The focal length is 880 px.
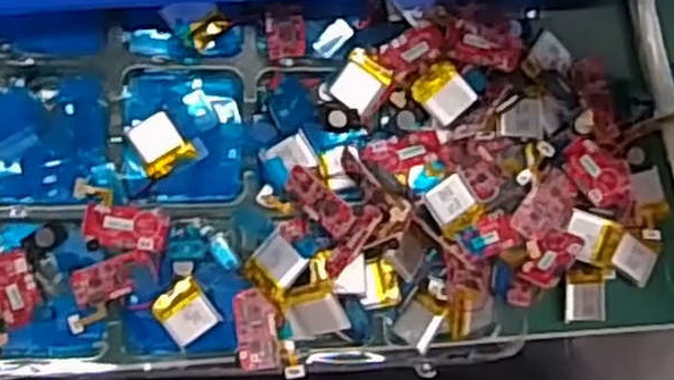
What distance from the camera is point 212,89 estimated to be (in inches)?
12.92

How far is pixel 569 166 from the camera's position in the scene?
1.100ft

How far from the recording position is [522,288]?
33.2cm

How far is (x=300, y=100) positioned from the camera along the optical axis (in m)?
0.33

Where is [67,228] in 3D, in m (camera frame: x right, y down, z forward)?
(-0.100, 0.014, 0.324)

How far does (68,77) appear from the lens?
0.32 m

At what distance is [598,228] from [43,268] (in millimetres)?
212

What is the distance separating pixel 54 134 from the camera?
0.32 meters

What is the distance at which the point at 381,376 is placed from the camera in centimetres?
45.4

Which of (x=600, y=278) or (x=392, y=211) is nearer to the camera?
(x=392, y=211)

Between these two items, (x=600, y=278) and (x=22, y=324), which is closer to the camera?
(x=22, y=324)

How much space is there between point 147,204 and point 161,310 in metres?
0.04

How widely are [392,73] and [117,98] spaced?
0.10 metres

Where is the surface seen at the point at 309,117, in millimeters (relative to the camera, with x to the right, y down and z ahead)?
(-10, -28, 333)

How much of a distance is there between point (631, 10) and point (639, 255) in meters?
0.10

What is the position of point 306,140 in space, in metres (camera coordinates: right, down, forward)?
(-0.011, -0.019, 0.329)

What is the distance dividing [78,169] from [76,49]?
0.04 m

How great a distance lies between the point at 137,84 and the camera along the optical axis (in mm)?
322

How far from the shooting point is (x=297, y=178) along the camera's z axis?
0.32 meters

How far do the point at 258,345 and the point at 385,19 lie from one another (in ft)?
0.43
